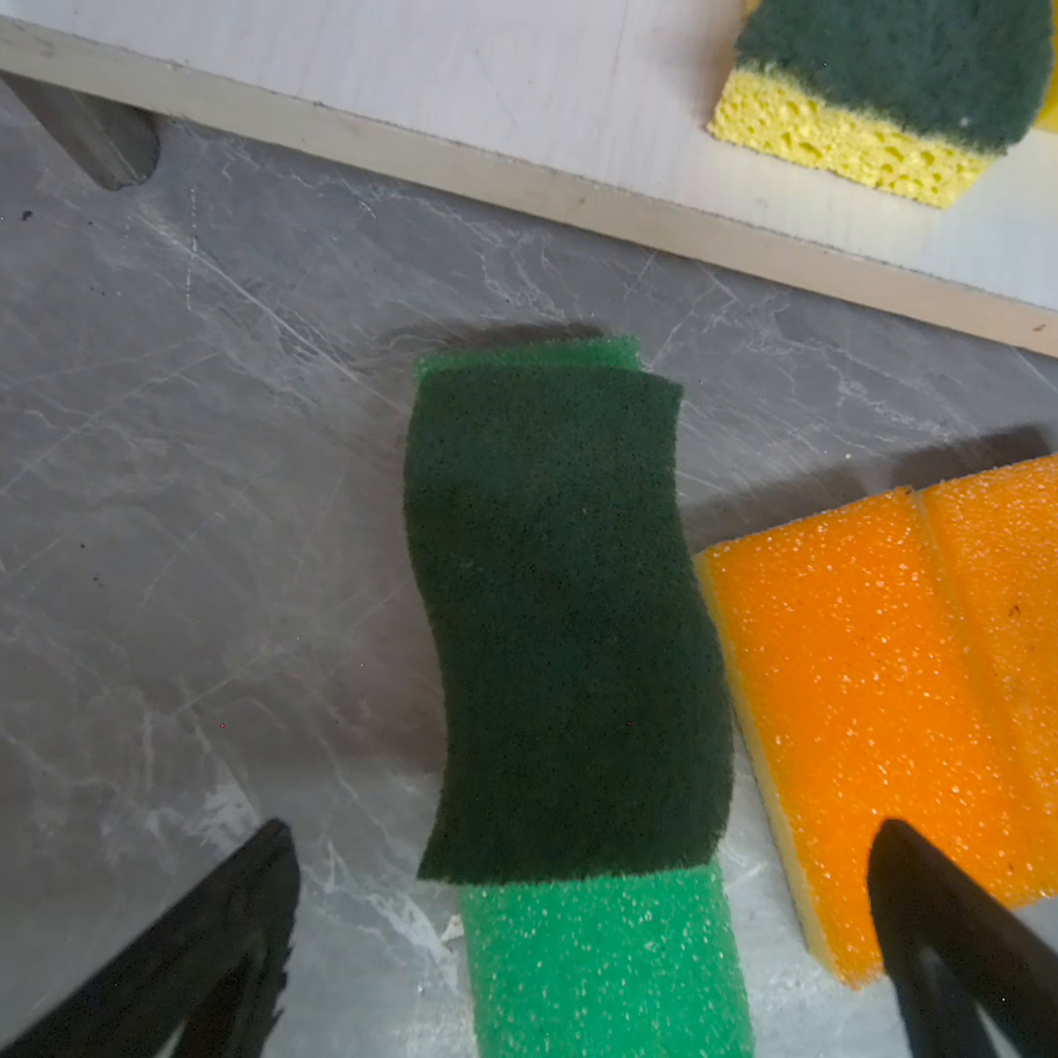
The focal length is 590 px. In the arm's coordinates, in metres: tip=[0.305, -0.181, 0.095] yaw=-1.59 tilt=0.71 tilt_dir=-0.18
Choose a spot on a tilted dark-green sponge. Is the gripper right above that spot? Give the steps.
Tilted dark-green sponge: at (566, 622)
Where the gripper would land: (557, 808)
Offset right in the picture ≈ 0.001 m
Offset up in the picture ≈ 0.038 m
Picture right, in the arm's axes = (cos(yaw), sin(yaw)) = (cos(-1.59), sin(-1.59)) = (-0.019, -1.000)
Picture up, in the arm's axes = (-sin(yaw), cos(yaw)) = (1.000, -0.019)
Move = offset right · picture right + offset up · picture up = 0.001 · (-0.019, -1.000) + 0.038 · (1.000, -0.019) = (0.038, -0.002) m
Target = tip + move = (0.305, -0.181) + (0.038, -0.002) = (0.343, -0.183) m
Length of the move = √(0.038² + (-0.002)²) = 0.038 m
Lined up (within 0.02 m)? 0.038 ≥ 0.02, so no
